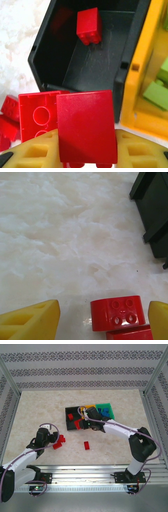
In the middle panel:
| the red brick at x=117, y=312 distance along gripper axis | 3.7 centimeters |
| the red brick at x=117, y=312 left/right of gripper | right |
